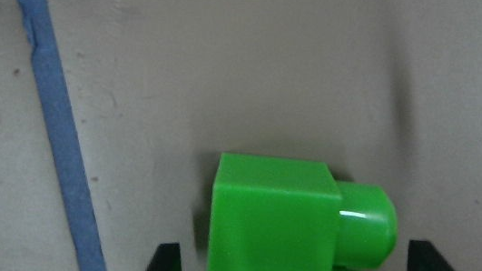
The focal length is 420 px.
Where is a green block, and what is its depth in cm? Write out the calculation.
Pixel: (287, 224)
Edge pixels: (209, 237), (392, 248)
Apparent size = sqrt((392 - 209)^2 + (248 - 237)^2) = 183 px
Physical size ≈ 5.8 cm
Depth = focal length * physical size / apparent size = 420 * 5.8 / 183 = 13.3 cm
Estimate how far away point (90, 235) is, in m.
0.159
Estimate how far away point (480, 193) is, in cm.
15.7
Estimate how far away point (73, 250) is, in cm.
16.0
